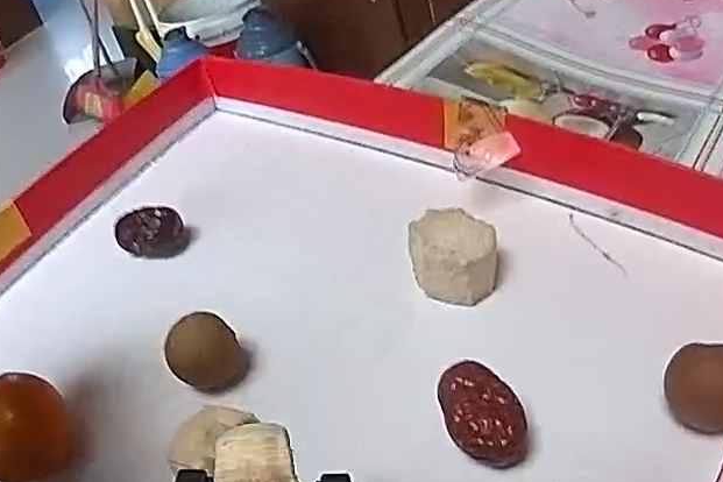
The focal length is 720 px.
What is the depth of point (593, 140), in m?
0.21
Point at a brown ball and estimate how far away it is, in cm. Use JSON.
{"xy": [205, 349], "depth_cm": 20.0}
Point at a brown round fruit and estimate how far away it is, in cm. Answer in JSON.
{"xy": [711, 384], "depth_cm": 15.3}
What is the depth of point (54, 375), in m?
0.23
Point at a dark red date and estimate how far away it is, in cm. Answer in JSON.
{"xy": [153, 231], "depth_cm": 25.4}
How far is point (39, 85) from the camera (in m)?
2.71
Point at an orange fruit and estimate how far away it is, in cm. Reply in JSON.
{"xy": [19, 425], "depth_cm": 18.8}
